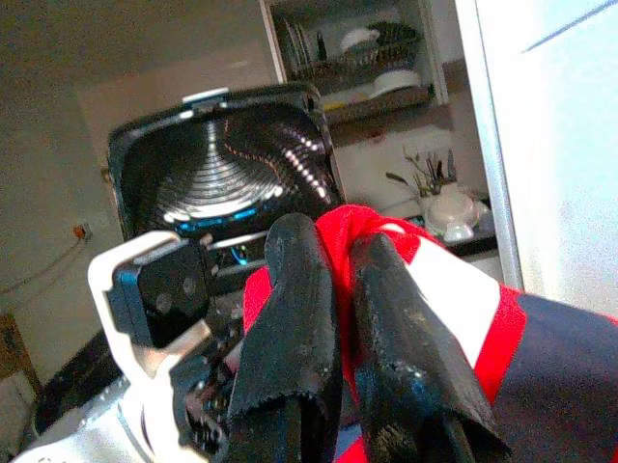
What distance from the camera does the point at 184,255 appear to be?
0.187 metres

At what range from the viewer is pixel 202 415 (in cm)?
16.2

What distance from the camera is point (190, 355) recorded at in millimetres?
178

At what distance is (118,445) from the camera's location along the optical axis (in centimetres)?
17.5

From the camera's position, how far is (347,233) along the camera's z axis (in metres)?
0.094

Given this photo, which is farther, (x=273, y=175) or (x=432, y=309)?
(x=273, y=175)

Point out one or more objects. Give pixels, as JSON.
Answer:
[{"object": "red cloth", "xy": [386, 232]}, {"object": "dish rack", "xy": [357, 54]}]

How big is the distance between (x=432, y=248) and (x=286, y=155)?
0.700m

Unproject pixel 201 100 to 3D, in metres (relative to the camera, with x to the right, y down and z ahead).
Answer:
(-0.212, -0.248, 0.766)

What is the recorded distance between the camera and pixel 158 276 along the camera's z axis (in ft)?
0.557

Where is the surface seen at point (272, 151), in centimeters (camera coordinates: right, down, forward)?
(-7.4, -15.2, 79.0)

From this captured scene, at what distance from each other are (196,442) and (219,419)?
13 millimetres

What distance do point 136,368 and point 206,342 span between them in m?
0.031

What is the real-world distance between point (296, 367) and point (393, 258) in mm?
33

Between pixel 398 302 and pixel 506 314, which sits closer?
pixel 398 302

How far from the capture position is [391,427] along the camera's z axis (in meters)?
0.059

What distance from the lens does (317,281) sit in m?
0.071
